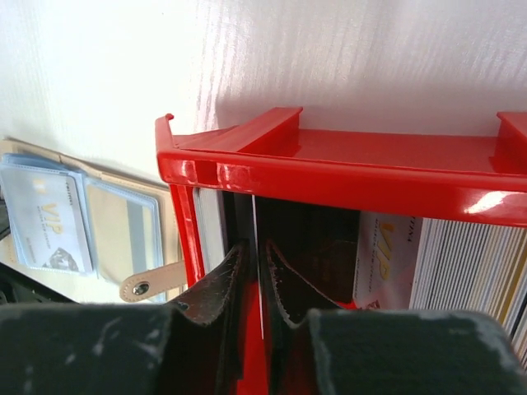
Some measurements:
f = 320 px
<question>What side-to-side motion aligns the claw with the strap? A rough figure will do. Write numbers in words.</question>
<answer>left seven centimetres</answer>
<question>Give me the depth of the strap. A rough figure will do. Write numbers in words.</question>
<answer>nineteen centimetres</answer>
